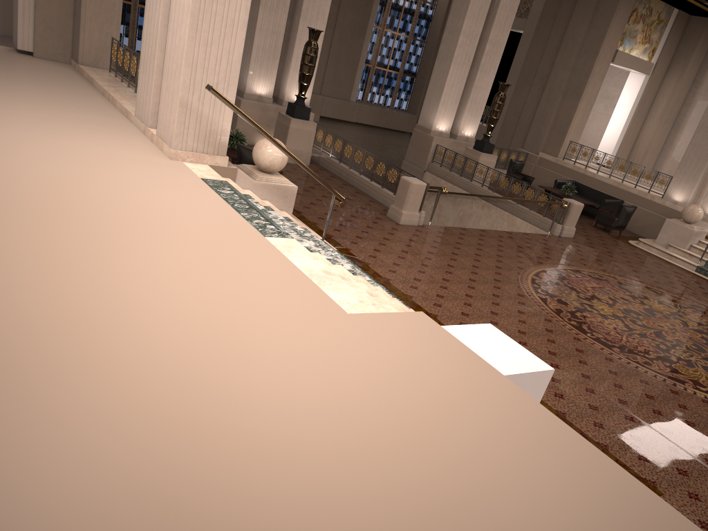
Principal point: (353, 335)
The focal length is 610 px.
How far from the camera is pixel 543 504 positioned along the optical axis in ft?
10.4

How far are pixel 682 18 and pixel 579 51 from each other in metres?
4.85

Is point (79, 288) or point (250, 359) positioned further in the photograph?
point (79, 288)

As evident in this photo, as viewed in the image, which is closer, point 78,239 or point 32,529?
point 32,529

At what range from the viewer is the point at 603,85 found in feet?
79.5

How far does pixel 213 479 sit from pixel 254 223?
3.83 m

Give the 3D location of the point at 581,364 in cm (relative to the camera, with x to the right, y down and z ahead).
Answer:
(285, 36, 762)

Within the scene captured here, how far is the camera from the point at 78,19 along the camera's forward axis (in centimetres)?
1128

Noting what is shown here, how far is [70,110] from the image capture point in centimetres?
846

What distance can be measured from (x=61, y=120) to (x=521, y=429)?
7.09 metres

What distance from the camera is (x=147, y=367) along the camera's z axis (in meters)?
3.37

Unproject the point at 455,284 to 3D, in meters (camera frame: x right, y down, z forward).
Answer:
(1.52, -0.76, 9.12)

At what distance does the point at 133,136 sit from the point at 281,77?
7.65 meters

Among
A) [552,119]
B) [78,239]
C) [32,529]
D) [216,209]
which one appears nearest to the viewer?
[32,529]

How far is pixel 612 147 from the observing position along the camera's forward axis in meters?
22.2

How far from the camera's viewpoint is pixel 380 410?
359cm

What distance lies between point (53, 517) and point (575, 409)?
541 centimetres

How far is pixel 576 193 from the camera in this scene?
1830 centimetres

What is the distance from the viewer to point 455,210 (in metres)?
16.7

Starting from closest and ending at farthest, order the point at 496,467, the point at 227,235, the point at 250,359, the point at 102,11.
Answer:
the point at 496,467
the point at 250,359
the point at 227,235
the point at 102,11

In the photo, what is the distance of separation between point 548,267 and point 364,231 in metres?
3.65

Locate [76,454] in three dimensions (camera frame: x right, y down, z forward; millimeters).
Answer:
(-1202, 516, 2638)

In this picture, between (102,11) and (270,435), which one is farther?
(102,11)
